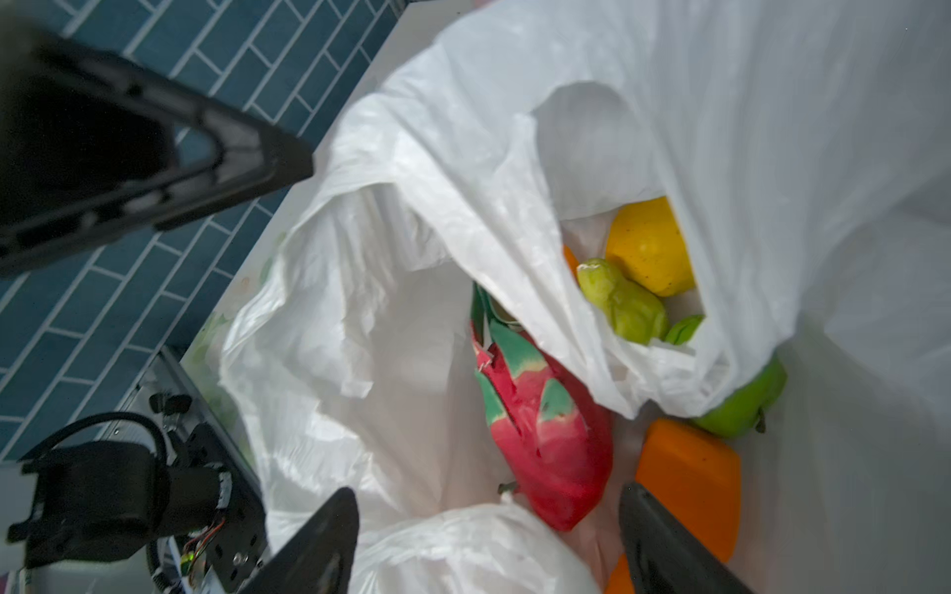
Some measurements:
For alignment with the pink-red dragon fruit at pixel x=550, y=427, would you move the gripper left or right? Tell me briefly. The pink-red dragon fruit at pixel x=550, y=427? right.
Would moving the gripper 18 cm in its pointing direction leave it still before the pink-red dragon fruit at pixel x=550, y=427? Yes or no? No.
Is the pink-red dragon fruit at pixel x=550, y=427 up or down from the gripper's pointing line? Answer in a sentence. You'd move down.
